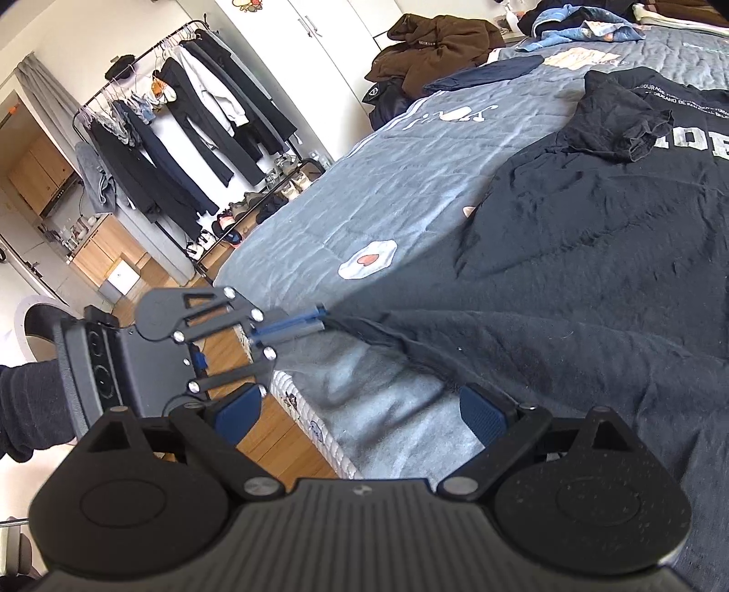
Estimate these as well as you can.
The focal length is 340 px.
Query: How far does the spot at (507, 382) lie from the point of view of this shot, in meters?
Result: 0.208
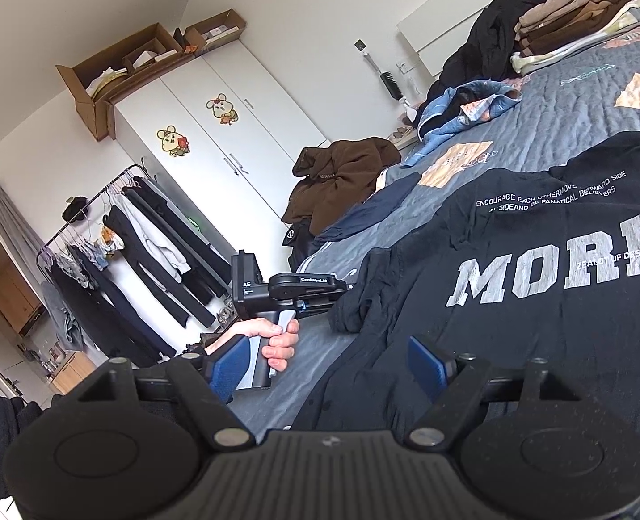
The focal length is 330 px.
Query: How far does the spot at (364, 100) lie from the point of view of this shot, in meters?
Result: 2.075
